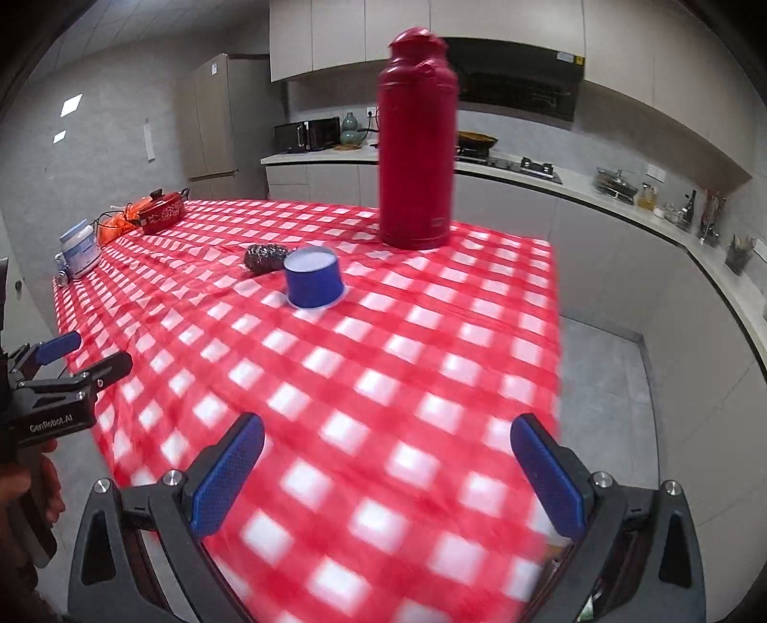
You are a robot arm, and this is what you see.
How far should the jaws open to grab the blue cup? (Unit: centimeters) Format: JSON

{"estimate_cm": 6.7}

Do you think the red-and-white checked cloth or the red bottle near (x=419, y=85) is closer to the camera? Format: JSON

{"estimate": "red-and-white checked cloth"}

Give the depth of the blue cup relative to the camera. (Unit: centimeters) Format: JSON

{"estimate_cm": 33.7}

